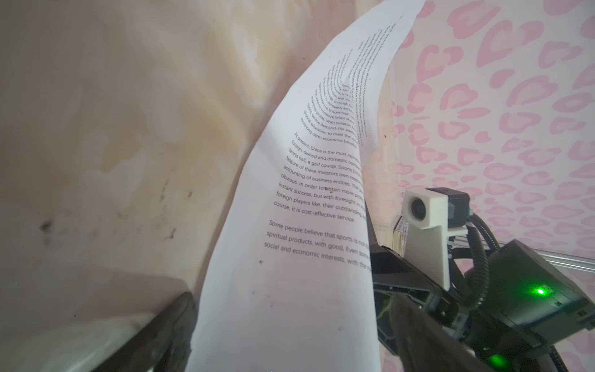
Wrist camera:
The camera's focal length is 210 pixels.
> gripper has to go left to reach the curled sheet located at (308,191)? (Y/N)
N.
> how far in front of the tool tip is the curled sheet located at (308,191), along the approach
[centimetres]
6.4cm.
